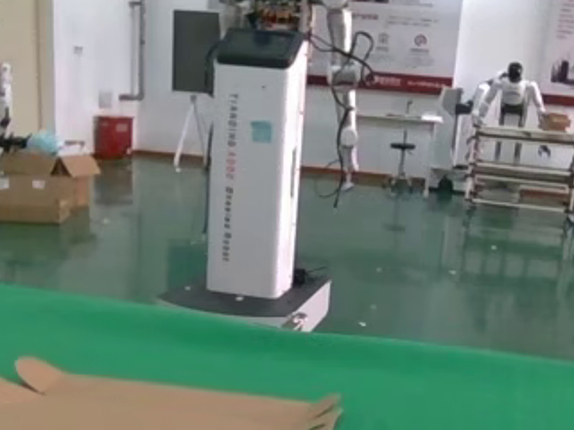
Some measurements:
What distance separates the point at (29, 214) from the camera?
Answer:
approx. 514 cm
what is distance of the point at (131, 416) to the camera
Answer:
approx. 56 cm
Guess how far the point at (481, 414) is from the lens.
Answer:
approx. 62 cm
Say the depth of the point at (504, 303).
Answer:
approx. 360 cm
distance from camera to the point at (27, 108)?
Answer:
approx. 655 cm
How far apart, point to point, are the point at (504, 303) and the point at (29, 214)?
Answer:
approx. 334 cm
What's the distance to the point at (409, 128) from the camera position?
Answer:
approx. 679 cm
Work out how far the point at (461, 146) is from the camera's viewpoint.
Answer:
approx. 661 cm
